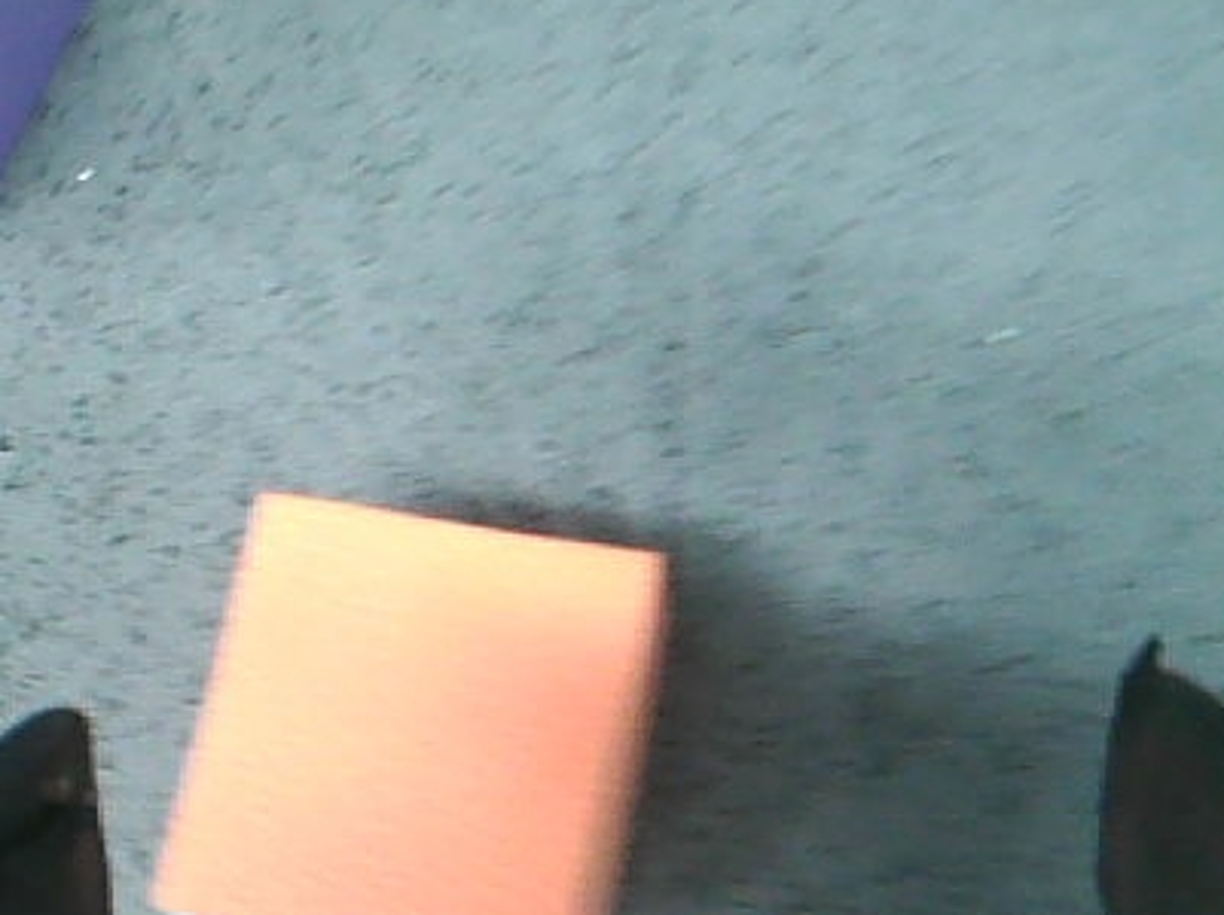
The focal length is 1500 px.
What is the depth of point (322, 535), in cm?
21.6
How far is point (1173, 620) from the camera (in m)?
0.266
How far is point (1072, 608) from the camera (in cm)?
26.8
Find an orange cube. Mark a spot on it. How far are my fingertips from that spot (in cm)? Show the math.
Where the fingertips would meet: at (614, 800), depth ≈ 11.7 cm
Orange cube: at (419, 745), depth ≈ 20.6 cm
Ahead = object depth − fingertip depth = 20.6 − 11.7 = 8.9 cm
Right of the fingertips ≈ -2.4 cm
Down from the fingertips ≈ 1.7 cm
Straight-line distance = √(ahead² + right² + down²) = √(8.9² + (-2.4)² + 1.7²) = 9.4 cm
